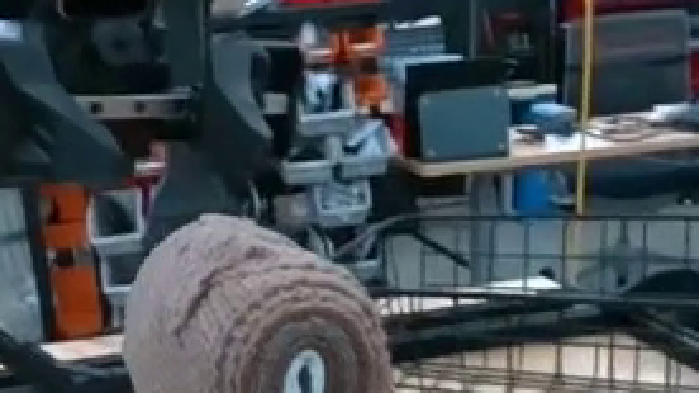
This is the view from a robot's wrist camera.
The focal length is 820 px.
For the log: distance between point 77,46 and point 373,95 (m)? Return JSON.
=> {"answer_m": 2.09}
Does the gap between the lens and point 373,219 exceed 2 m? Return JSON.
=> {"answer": true}
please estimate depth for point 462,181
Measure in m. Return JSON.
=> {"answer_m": 2.39}
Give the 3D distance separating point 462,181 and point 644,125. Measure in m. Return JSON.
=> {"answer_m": 0.72}
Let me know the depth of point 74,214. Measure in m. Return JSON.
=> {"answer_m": 2.61}
